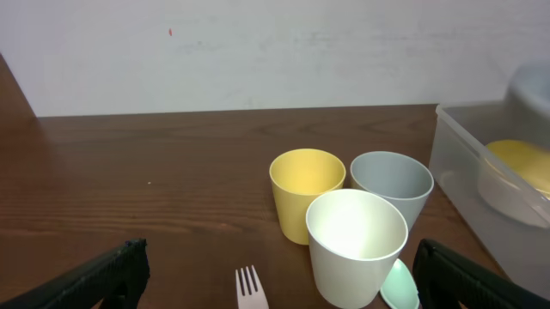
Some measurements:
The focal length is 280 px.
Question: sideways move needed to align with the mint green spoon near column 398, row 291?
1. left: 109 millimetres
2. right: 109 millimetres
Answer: 2.

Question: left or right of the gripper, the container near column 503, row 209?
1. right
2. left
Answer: 1.

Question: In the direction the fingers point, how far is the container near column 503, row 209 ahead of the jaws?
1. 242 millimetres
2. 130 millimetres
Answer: 2.

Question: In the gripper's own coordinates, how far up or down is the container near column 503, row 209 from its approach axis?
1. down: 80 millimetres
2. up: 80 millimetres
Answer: 1.

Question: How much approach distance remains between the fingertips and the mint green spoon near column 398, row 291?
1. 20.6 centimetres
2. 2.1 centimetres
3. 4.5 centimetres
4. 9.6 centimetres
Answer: 4.

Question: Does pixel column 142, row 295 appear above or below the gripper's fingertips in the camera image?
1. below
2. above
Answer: 1.

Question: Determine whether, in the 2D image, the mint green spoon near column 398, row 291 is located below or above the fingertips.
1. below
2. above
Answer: 1.

